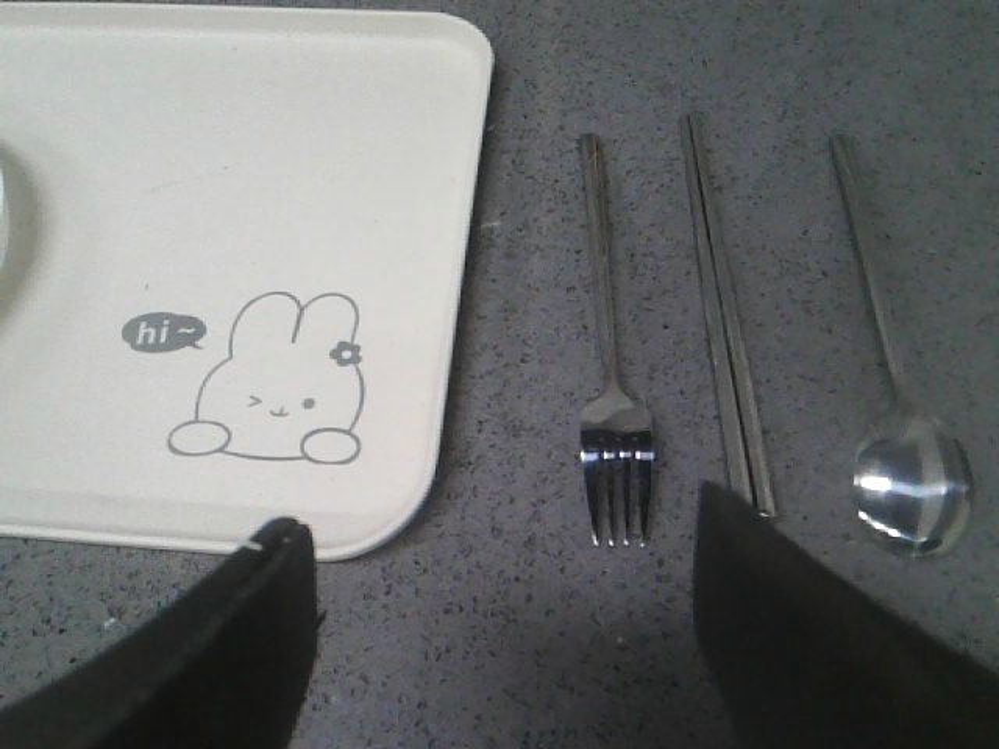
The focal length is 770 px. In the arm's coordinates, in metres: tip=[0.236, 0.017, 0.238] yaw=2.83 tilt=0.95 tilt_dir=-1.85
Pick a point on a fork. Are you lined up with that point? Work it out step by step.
Fork: pixel (615, 422)
Spot straight below the gripper: (535, 713)
Error right in the picture ~ 0.030 m
Error up in the picture ~ 0.089 m
Picture right, in the arm's axes = (cos(yaw), sin(yaw)) = (cos(2.83), sin(2.83)) = (-0.952, 0.307)
Picture up, in the arm's axes = (-sin(yaw), cos(yaw)) = (-0.307, -0.952)
Move = error right * picture right + error up * picture up = 0.030 * (-0.952, 0.307) + 0.089 * (-0.307, -0.952) = (-0.056, -0.076) m
Target = tip + move = (0.236, 0.017) + (-0.056, -0.076) = (0.180, -0.059) m
Length of the move = sqrt((-0.056)**2 + (-0.076)**2) = 0.094 m
Lined up (within 0.02 m)? 0.094 >= 0.02, so no
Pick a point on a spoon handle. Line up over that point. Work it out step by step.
Spoon handle: pixel (868, 242)
Spot straight below the gripper: (535, 713)
Error right in the picture ~ 0.137 m
Error up in the picture ~ 0.166 m
Picture right, in the arm's axes = (cos(yaw), sin(yaw)) = (cos(2.83), sin(2.83)) = (-0.952, 0.307)
Picture up, in the arm's axes = (-sin(yaw), cos(yaw)) = (-0.307, -0.952)
Move = error right * picture right + error up * picture up = 0.137 * (-0.952, 0.307) + 0.166 * (-0.307, -0.952) = (-0.181, -0.116) m
Target = tip + move = (0.236, 0.017) + (-0.181, -0.116) = (0.055, -0.099) m
Length of the move = sqrt((-0.181)**2 + (-0.116)**2) = 0.215 m
Already lined up (within 0.02 m)? 0.215 >= 0.02, so no
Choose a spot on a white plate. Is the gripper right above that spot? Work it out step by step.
White plate: pixel (266, 167)
Spot straight below the gripper: (535, 713)
Error right in the picture ~ -0.110 m
Error up in the picture ~ 0.219 m
Picture right, in the arm's axes = (cos(yaw), sin(yaw)) = (cos(2.83), sin(2.83)) = (-0.952, 0.307)
Picture up, in the arm's axes = (-sin(yaw), cos(yaw)) = (-0.307, -0.952)
Move = error right * picture right + error up * picture up = -0.110 * (-0.952, 0.307) + 0.219 * (-0.307, -0.952) = (0.037, -0.242) m
Target = tip + move = (0.236, 0.017) + (0.037, -0.242) = (0.273, -0.225) m
Length of the move = sqrt(0.037**2 + (-0.242)**2) = 0.245 m
Lined up (within 0.02 m)? 0.245 >= 0.02, so no
